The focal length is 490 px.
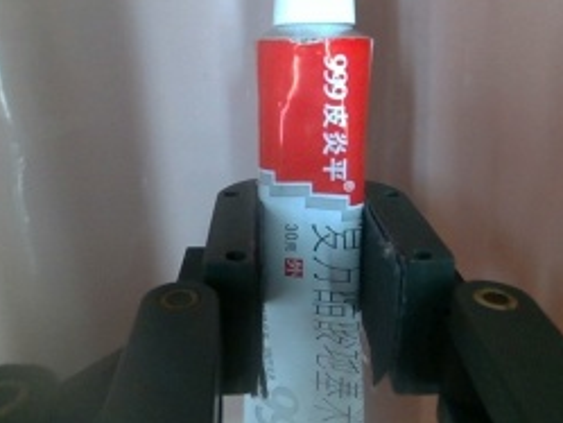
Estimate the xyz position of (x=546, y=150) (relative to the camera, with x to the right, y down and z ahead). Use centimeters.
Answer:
(6.5, -1.5, 12.3)

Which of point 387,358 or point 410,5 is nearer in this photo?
point 387,358

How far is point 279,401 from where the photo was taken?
0.316 feet

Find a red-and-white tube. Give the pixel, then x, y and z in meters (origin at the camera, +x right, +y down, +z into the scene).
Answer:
(310,163), at (0.005, -0.008, 0.087)

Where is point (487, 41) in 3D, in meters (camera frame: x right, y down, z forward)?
(0.048, -0.039, 0.114)

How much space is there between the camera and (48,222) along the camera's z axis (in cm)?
11.9

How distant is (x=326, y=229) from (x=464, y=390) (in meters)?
0.034

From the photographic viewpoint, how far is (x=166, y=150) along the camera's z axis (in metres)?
0.116

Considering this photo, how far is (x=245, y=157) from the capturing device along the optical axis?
0.118 m

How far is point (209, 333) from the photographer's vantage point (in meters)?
0.064

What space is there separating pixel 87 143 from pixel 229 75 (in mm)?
37

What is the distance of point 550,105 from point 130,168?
10.2 centimetres

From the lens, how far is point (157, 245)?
0.404ft

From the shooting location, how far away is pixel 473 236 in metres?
0.129

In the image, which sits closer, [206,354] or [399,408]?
[206,354]

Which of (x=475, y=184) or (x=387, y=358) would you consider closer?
(x=387, y=358)

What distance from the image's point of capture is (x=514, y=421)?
5.4cm
